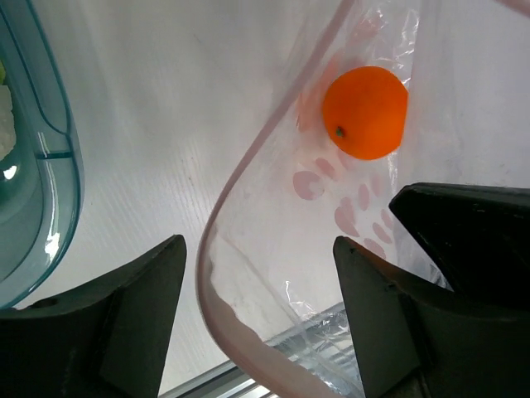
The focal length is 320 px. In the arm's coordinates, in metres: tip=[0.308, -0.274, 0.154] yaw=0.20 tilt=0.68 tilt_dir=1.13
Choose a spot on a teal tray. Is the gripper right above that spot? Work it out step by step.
Teal tray: pixel (41, 176)
Where the gripper would land: (190, 173)
Error right in the image ≈ -0.091 m
Error up in the image ≈ 0.026 m
Image right, in the arm's axes = (cos(yaw), sin(yaw)) = (cos(0.20), sin(0.20)) = (0.980, 0.199)
Image up, in the arm's axes = (-sin(yaw), cos(yaw)) = (-0.199, 0.980)
Move = error right * image right + error up * image up = -0.091 * (0.980, 0.199) + 0.026 * (-0.199, 0.980) = (-0.094, 0.007) m
Goal = tip + move = (0.308, -0.274) + (-0.094, 0.007) = (0.214, -0.267) m
Length of the move = sqrt((-0.094)^2 + 0.007^2) = 0.094 m
Lined up (within 0.02 m)? 0.094 >= 0.02, so no
